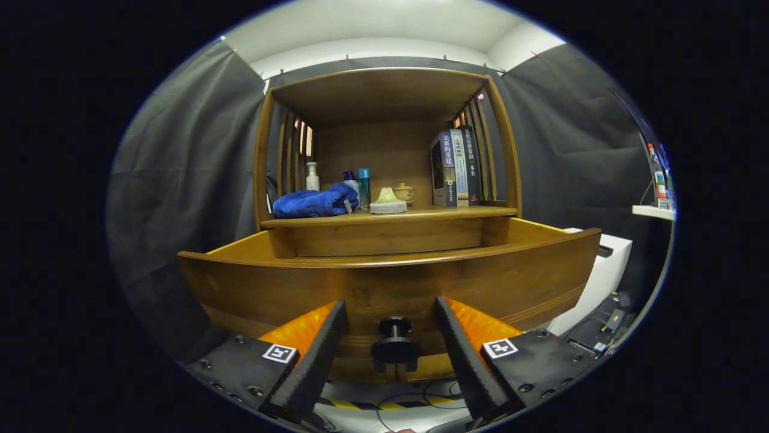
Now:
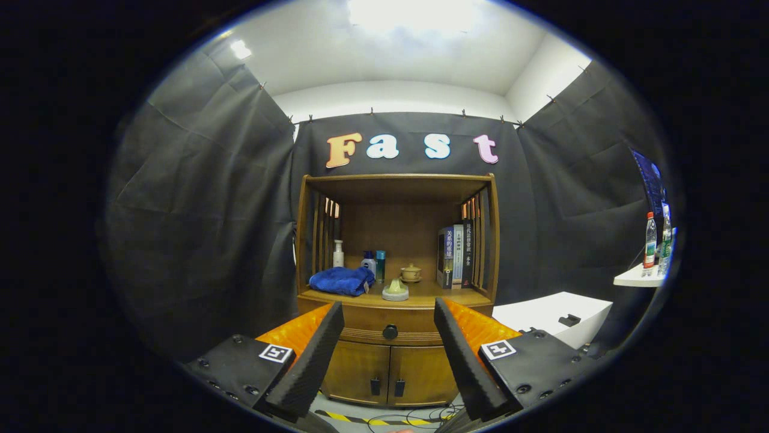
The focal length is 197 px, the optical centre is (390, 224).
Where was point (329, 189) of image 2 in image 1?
[299, 101]
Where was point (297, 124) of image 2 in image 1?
[267, 79]
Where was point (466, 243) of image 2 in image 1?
[467, 150]
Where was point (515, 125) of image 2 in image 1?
[499, 72]
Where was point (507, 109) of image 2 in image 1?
[489, 62]
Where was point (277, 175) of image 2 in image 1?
[246, 124]
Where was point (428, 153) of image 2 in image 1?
hidden
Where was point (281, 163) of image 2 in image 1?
[250, 113]
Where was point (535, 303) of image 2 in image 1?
hidden
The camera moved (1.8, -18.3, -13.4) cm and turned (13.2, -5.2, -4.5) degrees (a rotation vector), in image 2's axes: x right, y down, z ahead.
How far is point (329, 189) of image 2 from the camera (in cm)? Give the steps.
In image 1: (299, 101)
Lens distortion: too large to triangulate
Estimated depth ≈ 66.6 cm
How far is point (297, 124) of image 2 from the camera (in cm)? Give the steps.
In image 1: (267, 79)
Lens distortion: too large to triangulate
Estimated depth ≈ 159.7 cm
